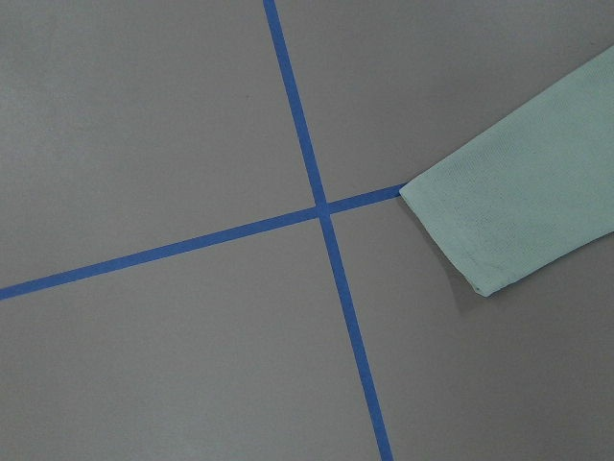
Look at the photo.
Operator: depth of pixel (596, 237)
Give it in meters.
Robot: Looks like 0.375 meters.
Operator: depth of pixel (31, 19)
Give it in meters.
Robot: Looks like 0.400 meters.
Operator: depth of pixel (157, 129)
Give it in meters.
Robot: Looks like 0.395 meters.
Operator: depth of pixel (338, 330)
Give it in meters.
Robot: Looks like 0.387 meters.
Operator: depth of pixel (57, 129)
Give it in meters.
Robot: Looks like 0.400 meters.
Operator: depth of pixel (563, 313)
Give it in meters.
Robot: Looks like 0.378 meters.
